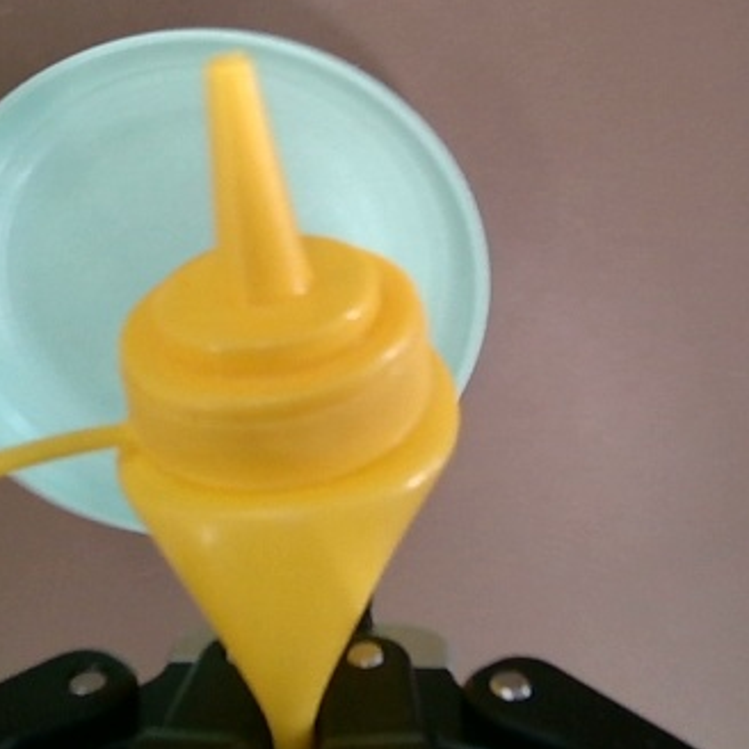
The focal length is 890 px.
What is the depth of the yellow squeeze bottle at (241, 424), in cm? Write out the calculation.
Actual size ≈ 3.8 cm
Opposite edges: (125, 387), (429, 486)
Apparent size = √((429 - 125)² + (486 - 387)²) = 320 px
Distance = focal length · actual size / apparent size = 890 · 3.8 / 320 = 10.6 cm
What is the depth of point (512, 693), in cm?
10.7
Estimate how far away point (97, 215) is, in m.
0.314
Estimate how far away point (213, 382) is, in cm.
9.9
